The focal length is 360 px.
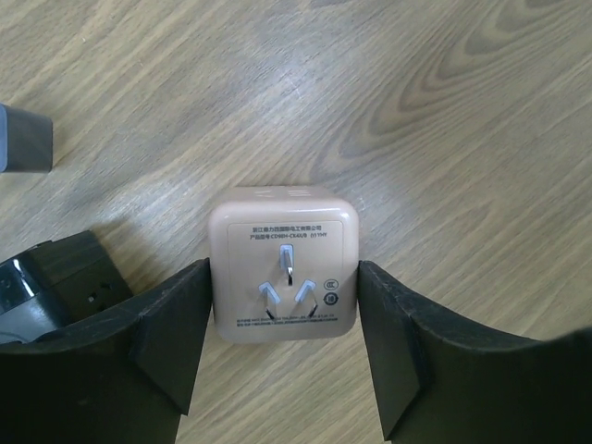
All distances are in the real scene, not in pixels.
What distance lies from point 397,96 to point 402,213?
0.203ft

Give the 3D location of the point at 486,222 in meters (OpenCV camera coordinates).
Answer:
(0.107, -0.003, 0.205)

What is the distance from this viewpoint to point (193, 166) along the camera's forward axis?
0.183 metres

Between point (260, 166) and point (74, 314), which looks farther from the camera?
point (260, 166)

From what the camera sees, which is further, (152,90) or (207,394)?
(207,394)

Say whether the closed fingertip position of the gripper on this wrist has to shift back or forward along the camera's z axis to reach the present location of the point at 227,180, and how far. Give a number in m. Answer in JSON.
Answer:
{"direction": "forward", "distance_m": 0.036}

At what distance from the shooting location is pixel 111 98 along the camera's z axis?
0.174 m

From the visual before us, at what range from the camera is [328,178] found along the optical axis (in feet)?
0.628

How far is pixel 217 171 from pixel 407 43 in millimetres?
118

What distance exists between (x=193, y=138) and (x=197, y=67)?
0.113ft

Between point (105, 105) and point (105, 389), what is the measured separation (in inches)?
5.90

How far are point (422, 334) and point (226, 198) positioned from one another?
0.305 ft

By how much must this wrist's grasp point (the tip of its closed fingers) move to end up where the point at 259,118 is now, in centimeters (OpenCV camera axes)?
(-1.4, -7.1, 3.4)

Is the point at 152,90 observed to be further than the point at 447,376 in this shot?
Yes

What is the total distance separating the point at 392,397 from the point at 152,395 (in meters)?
0.063

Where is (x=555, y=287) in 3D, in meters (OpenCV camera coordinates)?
(0.155, 0.036, 0.217)

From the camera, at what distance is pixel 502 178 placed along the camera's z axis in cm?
20.2

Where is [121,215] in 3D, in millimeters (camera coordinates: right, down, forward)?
(-89, -6, 182)

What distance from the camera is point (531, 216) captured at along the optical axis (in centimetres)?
20.8

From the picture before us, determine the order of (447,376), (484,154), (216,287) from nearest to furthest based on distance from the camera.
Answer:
(447,376), (216,287), (484,154)

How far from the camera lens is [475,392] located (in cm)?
5.5

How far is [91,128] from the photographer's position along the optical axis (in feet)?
0.573

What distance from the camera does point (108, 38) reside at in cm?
17.0

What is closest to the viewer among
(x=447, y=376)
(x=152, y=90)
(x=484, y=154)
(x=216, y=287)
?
(x=447, y=376)

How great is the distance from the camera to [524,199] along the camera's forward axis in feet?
0.675

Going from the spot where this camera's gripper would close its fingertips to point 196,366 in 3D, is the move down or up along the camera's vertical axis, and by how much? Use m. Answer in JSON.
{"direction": "down", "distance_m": 0.033}

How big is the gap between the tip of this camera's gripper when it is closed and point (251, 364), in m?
0.082
